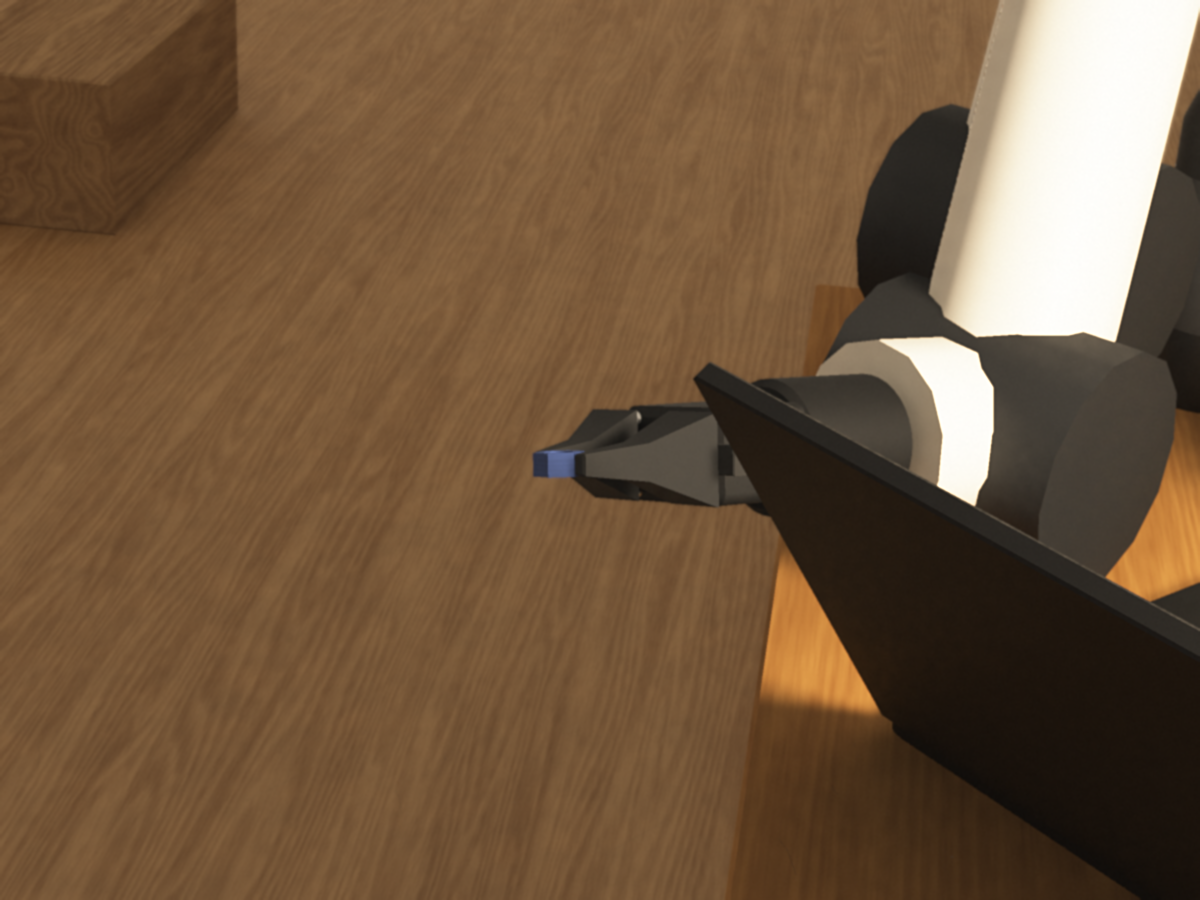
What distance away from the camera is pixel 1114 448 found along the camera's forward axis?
895 mm

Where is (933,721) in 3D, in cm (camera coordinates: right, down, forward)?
(11.5, 9.4, 78.1)

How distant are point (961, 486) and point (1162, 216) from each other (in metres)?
0.177

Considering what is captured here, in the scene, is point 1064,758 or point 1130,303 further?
point 1130,303

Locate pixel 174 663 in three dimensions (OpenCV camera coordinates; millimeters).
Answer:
(-444, 223, 2352)

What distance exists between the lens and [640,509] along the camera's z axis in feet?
8.932

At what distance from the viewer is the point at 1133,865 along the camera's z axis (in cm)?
72.8

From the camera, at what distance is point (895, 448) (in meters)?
0.861

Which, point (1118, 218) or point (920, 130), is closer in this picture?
point (1118, 218)

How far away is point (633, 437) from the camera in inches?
31.58

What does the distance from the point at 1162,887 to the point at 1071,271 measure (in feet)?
0.903

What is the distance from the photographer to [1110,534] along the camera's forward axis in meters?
0.919

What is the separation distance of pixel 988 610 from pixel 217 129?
342.9 cm

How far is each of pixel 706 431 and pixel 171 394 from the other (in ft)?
7.350

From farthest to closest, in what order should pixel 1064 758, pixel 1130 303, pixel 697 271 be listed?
1. pixel 697 271
2. pixel 1130 303
3. pixel 1064 758

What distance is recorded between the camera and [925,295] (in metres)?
0.928

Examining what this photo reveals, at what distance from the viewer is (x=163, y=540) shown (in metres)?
2.591

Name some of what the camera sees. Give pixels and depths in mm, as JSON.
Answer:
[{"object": "nut", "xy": [554, 463], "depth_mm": 788}]
